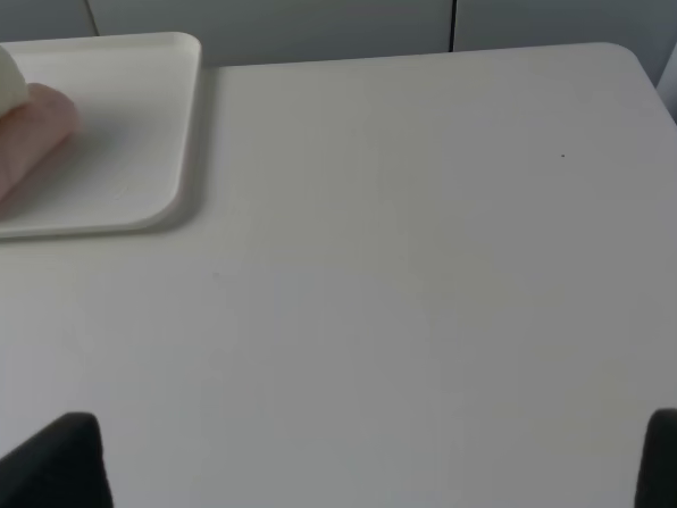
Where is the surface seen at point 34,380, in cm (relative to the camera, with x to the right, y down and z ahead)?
(-18.4, 7.6, 42.0)

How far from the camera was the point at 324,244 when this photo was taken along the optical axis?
0.481 metres

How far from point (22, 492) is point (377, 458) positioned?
301 millimetres

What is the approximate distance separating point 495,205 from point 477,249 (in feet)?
0.151

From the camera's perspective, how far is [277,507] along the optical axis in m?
0.356

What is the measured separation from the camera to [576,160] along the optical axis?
52.0 cm

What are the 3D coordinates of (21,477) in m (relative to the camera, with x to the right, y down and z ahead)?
(-0.043, 0.030, 0.094)

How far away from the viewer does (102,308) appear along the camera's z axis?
45.3 centimetres

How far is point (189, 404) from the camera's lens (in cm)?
40.2

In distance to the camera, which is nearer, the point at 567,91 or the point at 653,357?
the point at 653,357

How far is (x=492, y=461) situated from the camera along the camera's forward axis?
371 millimetres

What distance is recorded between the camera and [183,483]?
369 millimetres

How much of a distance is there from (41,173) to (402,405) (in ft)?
1.143

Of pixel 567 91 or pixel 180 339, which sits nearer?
pixel 180 339

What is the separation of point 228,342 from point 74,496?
0.324 metres

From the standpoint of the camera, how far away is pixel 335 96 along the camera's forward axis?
0.593 meters

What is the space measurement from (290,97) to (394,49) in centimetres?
16.3

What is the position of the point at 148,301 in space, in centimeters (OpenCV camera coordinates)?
(-12.6, 3.2, 45.5)

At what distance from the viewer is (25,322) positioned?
450 mm

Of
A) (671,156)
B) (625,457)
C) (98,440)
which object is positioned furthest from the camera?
(671,156)

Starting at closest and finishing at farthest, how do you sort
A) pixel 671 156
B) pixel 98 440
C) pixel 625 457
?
1. pixel 98 440
2. pixel 625 457
3. pixel 671 156

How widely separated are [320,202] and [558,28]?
0.344m

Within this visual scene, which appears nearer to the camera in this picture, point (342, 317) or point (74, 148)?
point (342, 317)
